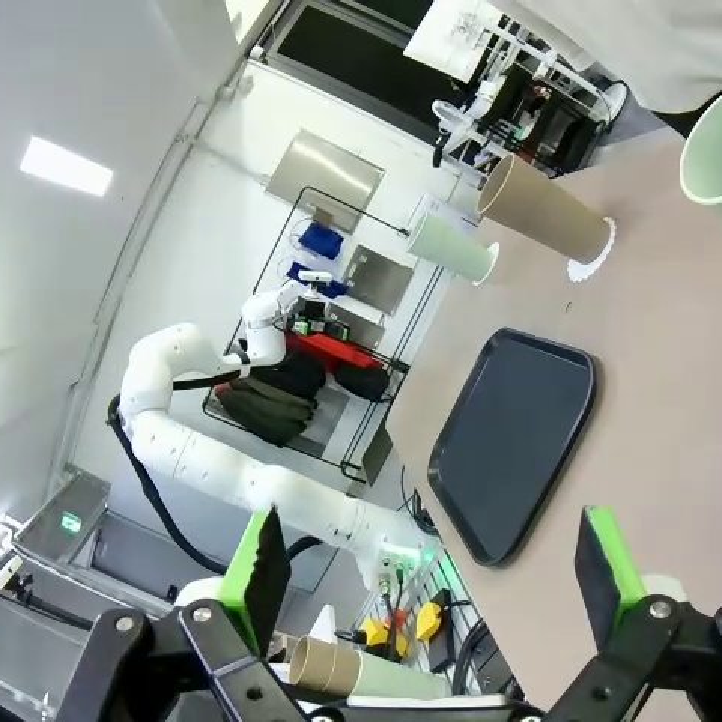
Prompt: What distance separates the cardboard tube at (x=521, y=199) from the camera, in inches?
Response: 23.7 in or so.

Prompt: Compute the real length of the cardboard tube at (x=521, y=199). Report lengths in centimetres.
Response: Roughly 16.9 cm at its longest.

